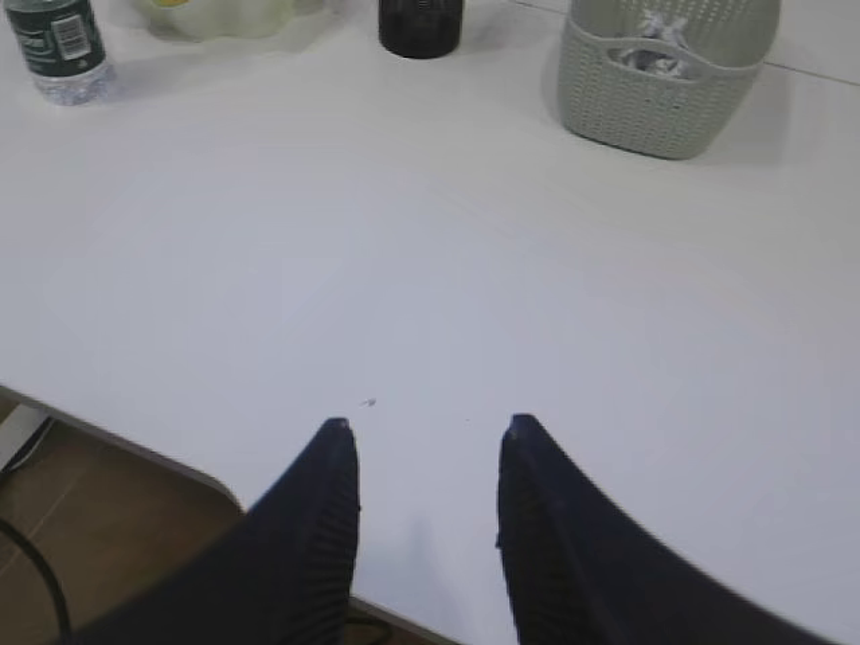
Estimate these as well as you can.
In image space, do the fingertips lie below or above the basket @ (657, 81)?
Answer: Below.
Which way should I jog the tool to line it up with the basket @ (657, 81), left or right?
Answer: Right.
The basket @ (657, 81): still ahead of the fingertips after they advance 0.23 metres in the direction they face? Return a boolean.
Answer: True
